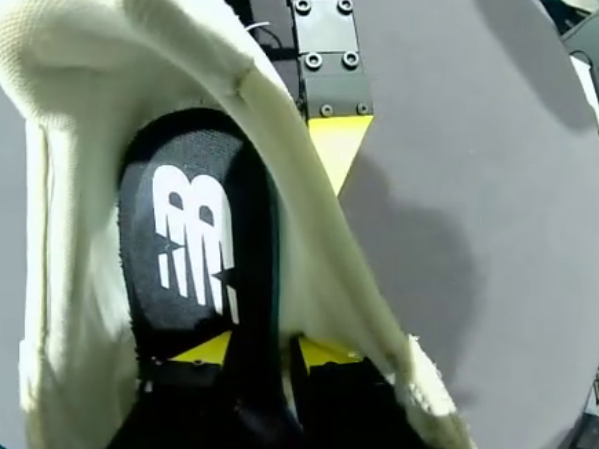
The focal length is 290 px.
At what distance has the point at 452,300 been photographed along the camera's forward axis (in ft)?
0.461

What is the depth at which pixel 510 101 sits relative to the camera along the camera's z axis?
5.82 inches

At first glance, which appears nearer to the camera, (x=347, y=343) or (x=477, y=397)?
(x=347, y=343)

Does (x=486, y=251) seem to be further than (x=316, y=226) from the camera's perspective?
Yes

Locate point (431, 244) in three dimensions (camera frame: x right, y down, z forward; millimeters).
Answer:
(69, 10, 141)

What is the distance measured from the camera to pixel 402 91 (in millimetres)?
142

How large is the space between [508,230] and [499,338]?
6.7cm

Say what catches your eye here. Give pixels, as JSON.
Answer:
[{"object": "black insole", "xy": [192, 244]}]

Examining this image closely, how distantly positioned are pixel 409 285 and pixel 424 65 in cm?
12.7

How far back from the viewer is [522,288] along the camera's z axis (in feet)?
0.473

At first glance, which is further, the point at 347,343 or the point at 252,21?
the point at 252,21

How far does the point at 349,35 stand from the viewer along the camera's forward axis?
79 mm

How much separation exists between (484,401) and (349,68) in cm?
21.0

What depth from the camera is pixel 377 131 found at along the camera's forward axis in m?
0.141

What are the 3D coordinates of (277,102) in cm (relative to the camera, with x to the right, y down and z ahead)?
(-0.5, -3.2, 7.1)

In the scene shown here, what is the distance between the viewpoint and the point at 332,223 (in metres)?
0.081

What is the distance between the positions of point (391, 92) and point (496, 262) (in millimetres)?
114

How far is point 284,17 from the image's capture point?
0.140 meters
